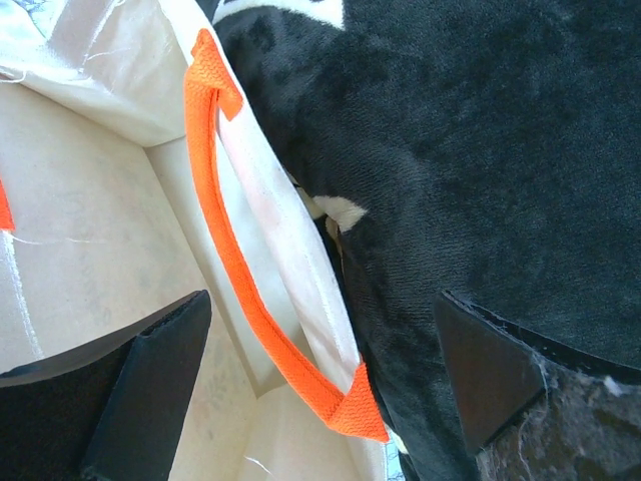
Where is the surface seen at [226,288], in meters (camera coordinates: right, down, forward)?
(-0.103, 0.045, 0.415)

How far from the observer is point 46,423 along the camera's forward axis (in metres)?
0.069

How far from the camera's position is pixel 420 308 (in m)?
0.239

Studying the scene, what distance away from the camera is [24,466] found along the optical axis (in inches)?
2.66

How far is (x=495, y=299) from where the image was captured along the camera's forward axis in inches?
8.20

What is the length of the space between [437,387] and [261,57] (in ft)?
0.800

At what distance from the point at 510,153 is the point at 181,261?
29.6 cm

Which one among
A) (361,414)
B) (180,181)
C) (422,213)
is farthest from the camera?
(180,181)

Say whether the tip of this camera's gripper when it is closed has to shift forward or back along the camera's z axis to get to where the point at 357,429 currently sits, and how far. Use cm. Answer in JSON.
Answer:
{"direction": "forward", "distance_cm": 2.4}

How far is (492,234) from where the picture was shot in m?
0.201

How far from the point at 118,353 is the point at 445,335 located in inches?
3.86

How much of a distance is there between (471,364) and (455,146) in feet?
0.424

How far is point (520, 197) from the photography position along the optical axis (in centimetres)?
19.3

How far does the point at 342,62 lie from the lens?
21.9 centimetres

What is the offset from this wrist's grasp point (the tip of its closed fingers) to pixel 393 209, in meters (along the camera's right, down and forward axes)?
(0.041, -0.039, 0.081)

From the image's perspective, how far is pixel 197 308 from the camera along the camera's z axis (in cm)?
13.9

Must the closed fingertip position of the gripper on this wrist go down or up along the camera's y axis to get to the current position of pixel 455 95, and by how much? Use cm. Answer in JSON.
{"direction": "up", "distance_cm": 9.3}

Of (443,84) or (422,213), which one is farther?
(422,213)

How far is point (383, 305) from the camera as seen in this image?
10.42 inches

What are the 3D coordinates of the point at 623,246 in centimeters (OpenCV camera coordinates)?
(14.2, 0.0, 18.4)

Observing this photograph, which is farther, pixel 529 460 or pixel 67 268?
pixel 67 268

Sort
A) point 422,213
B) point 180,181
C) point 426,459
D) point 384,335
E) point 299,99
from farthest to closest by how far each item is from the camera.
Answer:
1. point 180,181
2. point 426,459
3. point 384,335
4. point 299,99
5. point 422,213

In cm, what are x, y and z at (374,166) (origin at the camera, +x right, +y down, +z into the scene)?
(2.9, -4.5, 22.6)

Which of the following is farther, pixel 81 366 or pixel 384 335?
pixel 384 335

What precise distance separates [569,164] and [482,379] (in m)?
0.138

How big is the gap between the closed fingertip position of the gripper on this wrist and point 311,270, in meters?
0.018
